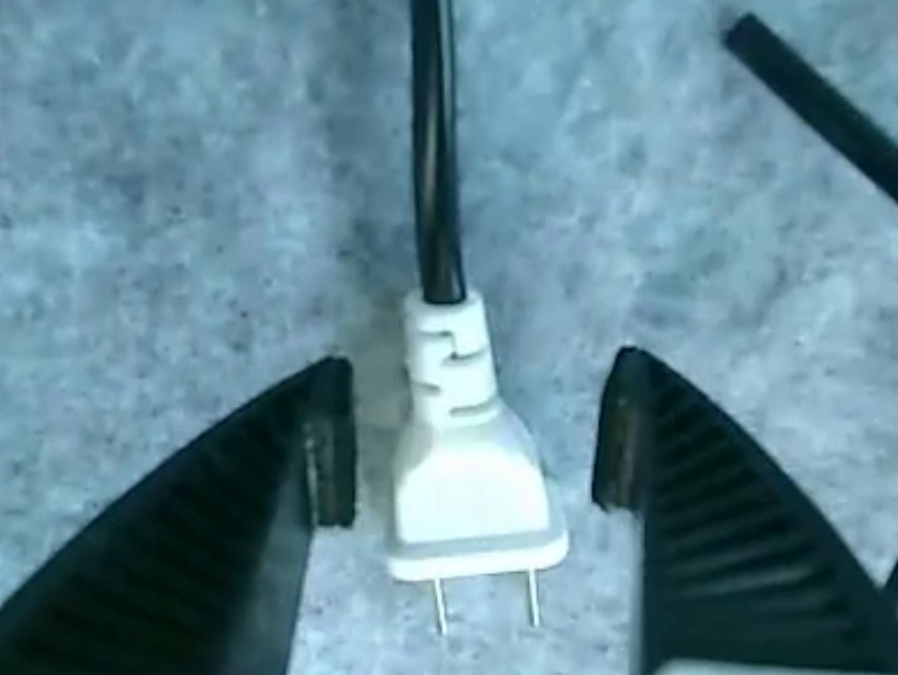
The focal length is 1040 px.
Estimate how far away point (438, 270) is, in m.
0.120
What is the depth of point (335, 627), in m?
0.155
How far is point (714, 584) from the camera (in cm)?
8.8
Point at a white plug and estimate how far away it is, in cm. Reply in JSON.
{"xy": [475, 512], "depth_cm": 12.7}
